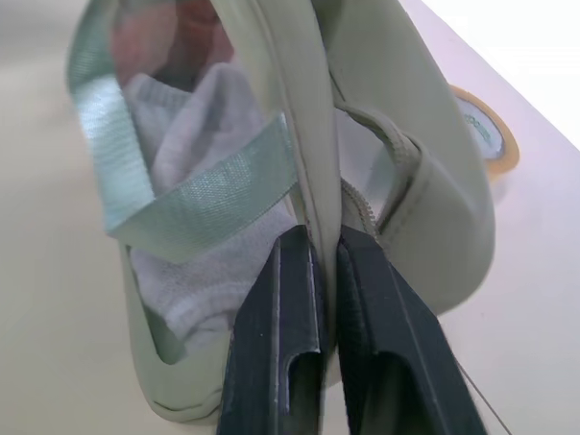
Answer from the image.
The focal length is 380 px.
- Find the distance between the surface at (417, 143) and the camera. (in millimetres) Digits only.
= 103
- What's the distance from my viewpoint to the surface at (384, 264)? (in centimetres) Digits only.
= 7.3
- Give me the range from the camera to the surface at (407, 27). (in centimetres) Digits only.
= 13.5
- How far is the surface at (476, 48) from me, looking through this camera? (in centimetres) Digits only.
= 57.1
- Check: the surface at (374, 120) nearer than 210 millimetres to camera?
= yes
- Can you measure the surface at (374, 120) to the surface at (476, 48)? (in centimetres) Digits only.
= 58.4
